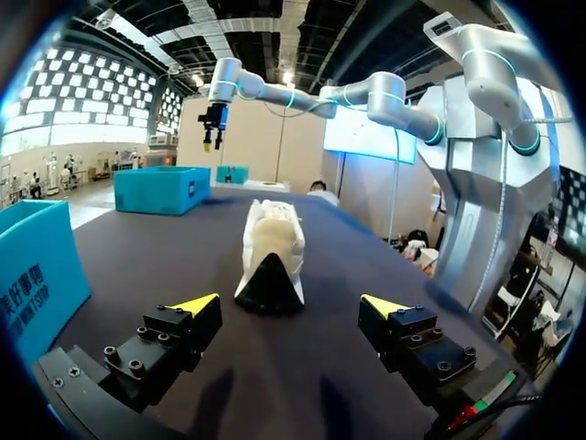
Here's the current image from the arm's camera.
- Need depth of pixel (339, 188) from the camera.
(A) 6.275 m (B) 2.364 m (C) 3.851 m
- (B) 2.364 m
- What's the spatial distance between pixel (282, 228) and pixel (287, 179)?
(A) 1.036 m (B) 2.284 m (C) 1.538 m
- (B) 2.284 m
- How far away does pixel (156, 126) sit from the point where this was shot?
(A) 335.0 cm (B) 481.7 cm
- (B) 481.7 cm
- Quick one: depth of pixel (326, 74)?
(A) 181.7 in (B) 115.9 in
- (A) 181.7 in
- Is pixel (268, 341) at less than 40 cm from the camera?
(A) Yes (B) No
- (A) Yes
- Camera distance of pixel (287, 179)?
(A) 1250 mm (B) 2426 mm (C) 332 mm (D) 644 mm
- (B) 2426 mm
